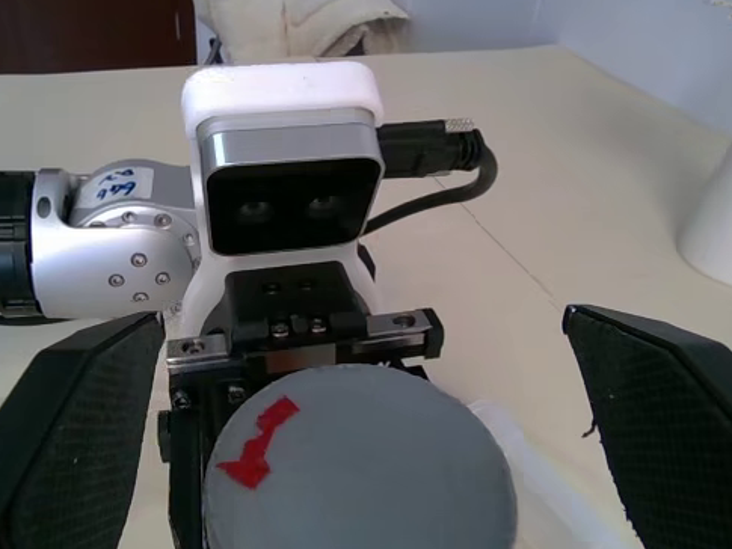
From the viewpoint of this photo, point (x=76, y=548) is 6.6 cm away.
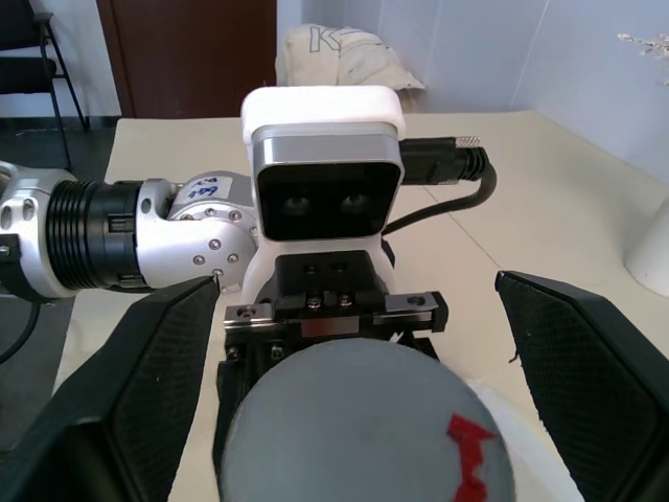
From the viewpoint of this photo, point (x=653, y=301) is 39.8 cm away.
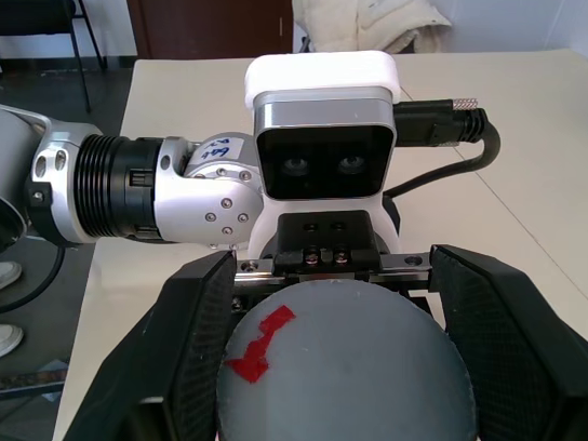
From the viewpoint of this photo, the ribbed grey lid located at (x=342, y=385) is 7.6 cm away.
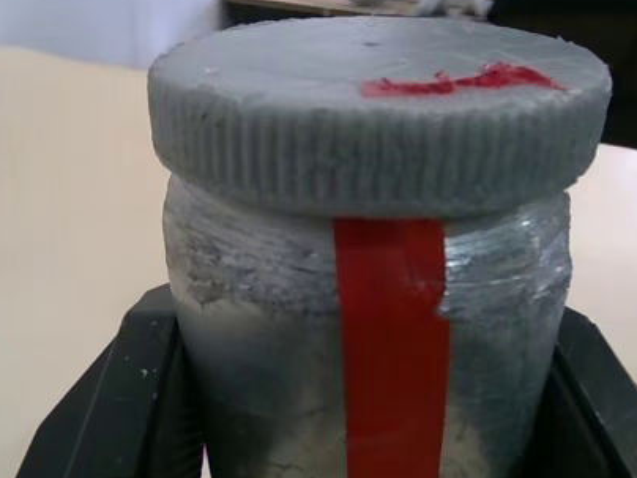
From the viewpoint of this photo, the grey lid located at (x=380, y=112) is 5.3 cm away.
